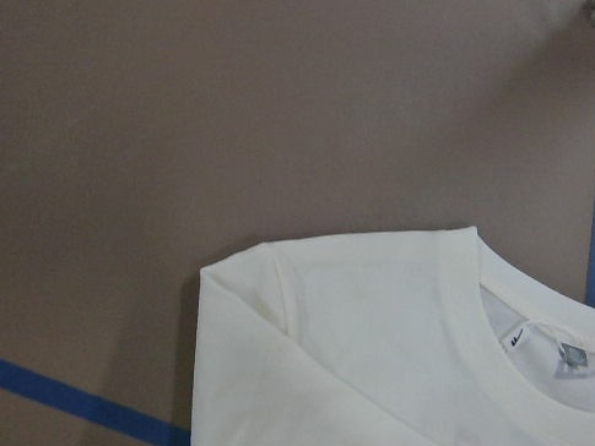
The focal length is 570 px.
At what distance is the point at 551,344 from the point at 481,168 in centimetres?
11.5

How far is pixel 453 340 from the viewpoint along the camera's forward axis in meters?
0.316

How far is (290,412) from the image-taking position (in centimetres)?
25.5

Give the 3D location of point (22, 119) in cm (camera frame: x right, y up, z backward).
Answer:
(-12.9, 4.9, -26.6)

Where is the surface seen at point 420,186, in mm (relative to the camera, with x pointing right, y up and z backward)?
(73, 22, -340)

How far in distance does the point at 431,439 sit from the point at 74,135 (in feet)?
0.766

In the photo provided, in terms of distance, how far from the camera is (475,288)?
333mm

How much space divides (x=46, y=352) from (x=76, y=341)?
0.013 metres

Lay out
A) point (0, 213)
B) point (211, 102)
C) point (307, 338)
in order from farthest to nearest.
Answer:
1. point (211, 102)
2. point (307, 338)
3. point (0, 213)

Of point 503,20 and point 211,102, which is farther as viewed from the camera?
point 503,20

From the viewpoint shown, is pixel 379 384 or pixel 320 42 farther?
pixel 320 42

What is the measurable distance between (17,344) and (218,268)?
0.303 ft

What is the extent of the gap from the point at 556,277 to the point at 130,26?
29.2 cm

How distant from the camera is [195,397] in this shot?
9.83 inches

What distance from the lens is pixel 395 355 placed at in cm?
30.0

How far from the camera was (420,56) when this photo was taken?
14.62 inches

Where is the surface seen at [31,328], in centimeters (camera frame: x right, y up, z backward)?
(-11.3, -4.5, -24.1)

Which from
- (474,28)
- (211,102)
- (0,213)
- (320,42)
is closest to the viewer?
(0,213)

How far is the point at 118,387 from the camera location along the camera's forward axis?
0.809 feet

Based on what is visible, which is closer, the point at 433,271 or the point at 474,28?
the point at 433,271

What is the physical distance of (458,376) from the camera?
1.018 feet

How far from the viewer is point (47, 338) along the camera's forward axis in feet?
0.795

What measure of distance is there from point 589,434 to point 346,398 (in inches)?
6.50
